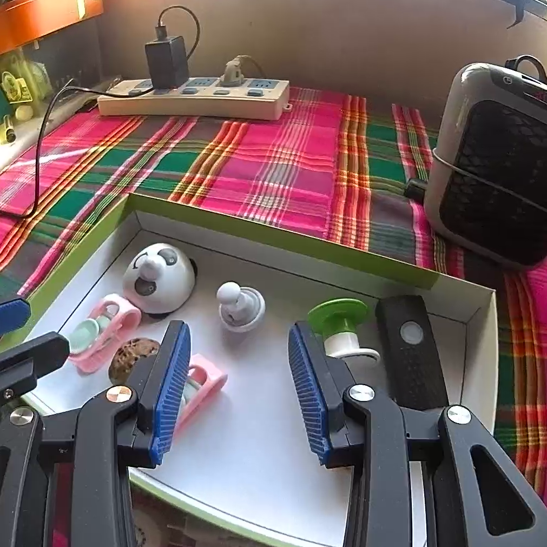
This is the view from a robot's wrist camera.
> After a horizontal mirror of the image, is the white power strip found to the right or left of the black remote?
right
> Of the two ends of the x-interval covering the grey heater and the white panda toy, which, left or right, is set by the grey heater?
right
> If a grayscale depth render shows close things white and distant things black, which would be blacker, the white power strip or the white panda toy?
the white power strip
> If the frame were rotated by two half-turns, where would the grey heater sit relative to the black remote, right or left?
right
